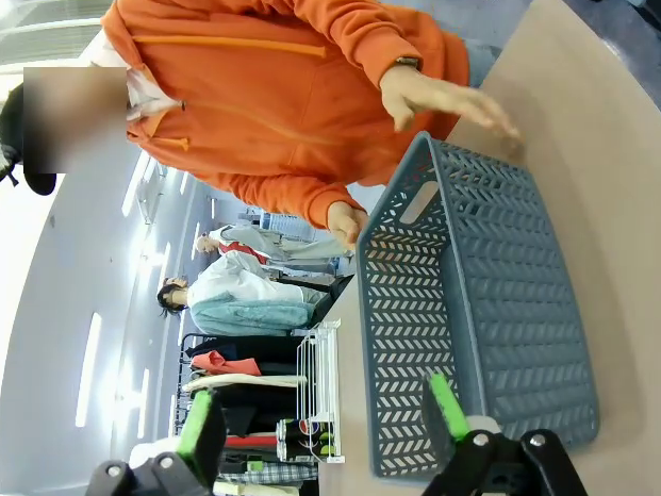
Give the depth of pixel <529, 204> relative to the camera. Use centimeters. Roughly is fine. Tell me briefly.
About 37 cm from the camera.
Give the depth of pixel <294, 102> relative to the camera. Use centimeters. Roughly is fine. Tell me briefly.
About 61 cm from the camera.
Give the depth of pixel <138, 40> relative to the camera. Use centimeters. Roughly is fine. Tell me briefly.
About 52 cm from the camera.
Give the depth of pixel <602, 312> relative to the camera. Use centimeters. Roughly is fine. Tell me briefly.
About 29 cm from the camera.
Give the depth of pixel <211, 115> relative to the camera. Use centimeters. Roughly is fine. Tell me briefly.
About 63 cm from the camera.
